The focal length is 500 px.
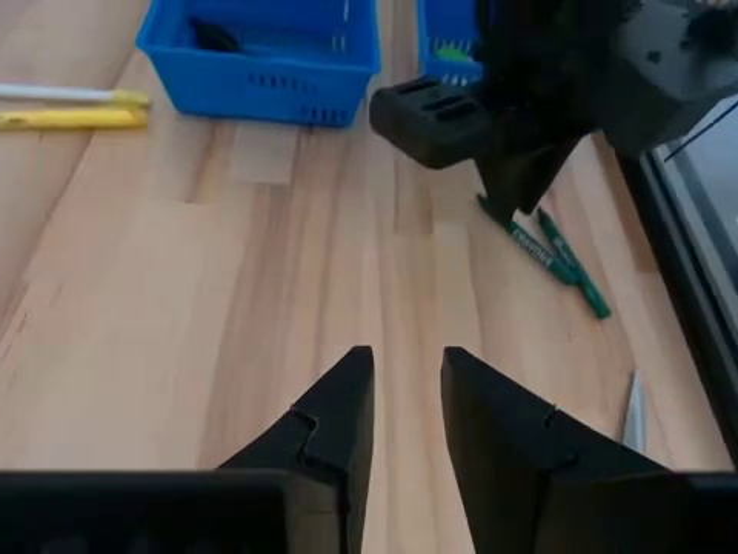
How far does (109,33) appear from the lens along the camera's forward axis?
1.301 feet

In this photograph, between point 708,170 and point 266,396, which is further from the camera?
point 708,170

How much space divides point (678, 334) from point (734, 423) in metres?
0.059

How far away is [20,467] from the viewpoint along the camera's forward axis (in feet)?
0.706

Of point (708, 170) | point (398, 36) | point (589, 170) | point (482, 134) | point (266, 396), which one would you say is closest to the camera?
point (482, 134)

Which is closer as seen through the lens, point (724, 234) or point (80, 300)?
point (80, 300)

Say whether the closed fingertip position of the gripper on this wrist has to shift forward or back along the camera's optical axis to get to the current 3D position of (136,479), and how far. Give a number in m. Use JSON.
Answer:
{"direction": "back", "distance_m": 0.074}

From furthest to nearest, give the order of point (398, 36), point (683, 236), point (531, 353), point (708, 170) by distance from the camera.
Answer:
point (708, 170)
point (398, 36)
point (683, 236)
point (531, 353)

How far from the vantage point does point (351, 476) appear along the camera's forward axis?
0.220 ft

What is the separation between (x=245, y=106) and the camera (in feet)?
1.137

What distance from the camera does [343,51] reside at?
0.414 m

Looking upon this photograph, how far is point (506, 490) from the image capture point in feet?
0.242

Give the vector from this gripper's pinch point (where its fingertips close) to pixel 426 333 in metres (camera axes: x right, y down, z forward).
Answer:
(0.023, 0.013, 0.173)

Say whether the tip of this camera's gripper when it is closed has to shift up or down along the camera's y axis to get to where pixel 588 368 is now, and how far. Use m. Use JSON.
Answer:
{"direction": "down", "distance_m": 0.033}

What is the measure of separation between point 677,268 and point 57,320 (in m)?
0.368

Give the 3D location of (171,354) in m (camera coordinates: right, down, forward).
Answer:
(-0.101, 0.040, 0.254)

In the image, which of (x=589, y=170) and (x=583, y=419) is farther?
(x=589, y=170)

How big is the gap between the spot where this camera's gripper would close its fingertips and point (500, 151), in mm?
164

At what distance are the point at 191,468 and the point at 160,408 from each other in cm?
3.3

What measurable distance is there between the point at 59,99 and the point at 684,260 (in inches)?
17.08

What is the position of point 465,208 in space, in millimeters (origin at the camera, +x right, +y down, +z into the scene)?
(66, -47, 342)

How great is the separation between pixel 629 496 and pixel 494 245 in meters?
0.290

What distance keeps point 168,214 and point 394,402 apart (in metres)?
0.176

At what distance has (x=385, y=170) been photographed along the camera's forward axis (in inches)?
13.88

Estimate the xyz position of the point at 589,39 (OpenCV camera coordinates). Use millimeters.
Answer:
(93, -100, 211)

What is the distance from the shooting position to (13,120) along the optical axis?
0.320 m

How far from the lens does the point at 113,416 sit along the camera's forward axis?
233 millimetres
